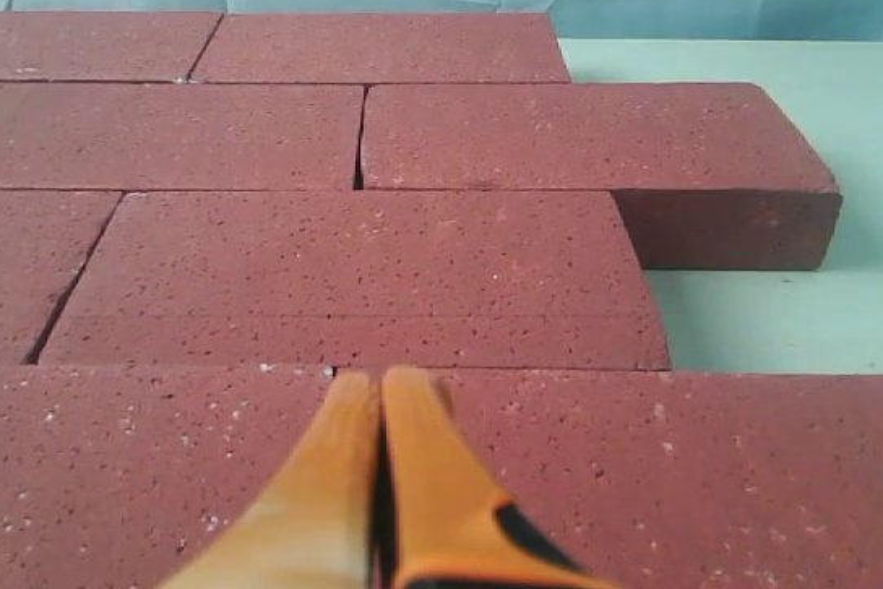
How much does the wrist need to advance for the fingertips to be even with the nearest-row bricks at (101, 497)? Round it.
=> 0.10 m
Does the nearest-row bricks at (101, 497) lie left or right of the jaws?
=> left
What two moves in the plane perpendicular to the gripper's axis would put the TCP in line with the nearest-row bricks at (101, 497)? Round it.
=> 0.09 m left, 0.10 m down
